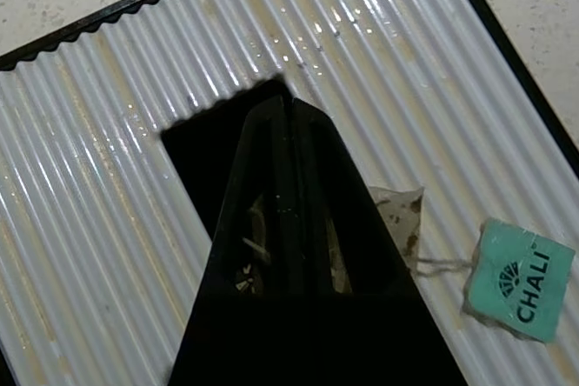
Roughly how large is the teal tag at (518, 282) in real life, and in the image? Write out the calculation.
Actual size ≈ 2.0 cm
Endpoints: (505, 325), (534, 233)
Size in pixels = sqrt((534 - 505)^2 + (325 - 233)^2) = 96 px
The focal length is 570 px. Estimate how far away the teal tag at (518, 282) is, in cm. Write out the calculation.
Depth = focal length * actual size / size in pixels = 570 * 2.0 / 96 = 11.9 cm
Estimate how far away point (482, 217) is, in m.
0.119
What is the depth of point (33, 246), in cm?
11.9
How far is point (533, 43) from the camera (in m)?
0.286
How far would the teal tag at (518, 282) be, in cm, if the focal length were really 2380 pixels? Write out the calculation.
Depth = focal length * actual size / size in pixels = 2380 * 2.0 / 96 = 49.6 cm
